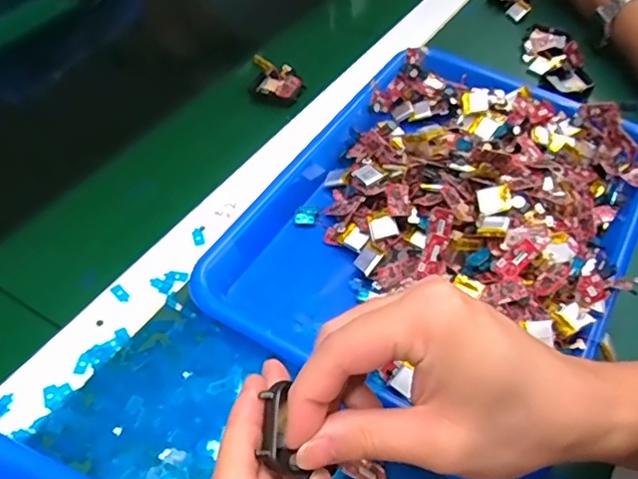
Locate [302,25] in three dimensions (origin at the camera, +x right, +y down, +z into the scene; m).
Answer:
(-0.036, -0.511, 1.374)

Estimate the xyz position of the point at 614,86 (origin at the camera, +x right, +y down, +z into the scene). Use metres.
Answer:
(0.286, -0.148, 0.524)

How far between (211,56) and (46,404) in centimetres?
118.5

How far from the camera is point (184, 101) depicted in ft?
4.536

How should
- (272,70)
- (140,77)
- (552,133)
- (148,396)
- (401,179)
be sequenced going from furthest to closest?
(140,77), (272,70), (552,133), (401,179), (148,396)

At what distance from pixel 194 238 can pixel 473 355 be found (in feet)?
0.896

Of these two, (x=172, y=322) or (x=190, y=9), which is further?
(x=190, y=9)

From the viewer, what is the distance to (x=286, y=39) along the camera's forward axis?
4.582 feet

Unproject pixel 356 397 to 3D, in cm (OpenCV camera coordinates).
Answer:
(1.7, 6.9, 24.2)

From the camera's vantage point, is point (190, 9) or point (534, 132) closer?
point (534, 132)

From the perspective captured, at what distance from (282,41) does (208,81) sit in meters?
0.203

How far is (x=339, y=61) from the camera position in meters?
1.447

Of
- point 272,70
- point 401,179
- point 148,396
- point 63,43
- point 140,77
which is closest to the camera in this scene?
point 148,396

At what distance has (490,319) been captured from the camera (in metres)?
0.210

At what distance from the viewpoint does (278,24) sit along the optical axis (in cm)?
136.6

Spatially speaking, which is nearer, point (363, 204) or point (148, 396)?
point (148, 396)

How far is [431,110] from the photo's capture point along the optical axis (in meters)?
0.483

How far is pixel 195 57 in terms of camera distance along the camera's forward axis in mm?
1385

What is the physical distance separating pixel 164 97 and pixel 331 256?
1.069m

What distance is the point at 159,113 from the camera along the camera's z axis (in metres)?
1.355

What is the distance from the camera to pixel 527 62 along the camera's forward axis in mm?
555

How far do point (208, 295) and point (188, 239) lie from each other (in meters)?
0.078

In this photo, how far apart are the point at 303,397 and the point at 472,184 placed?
23.1 cm
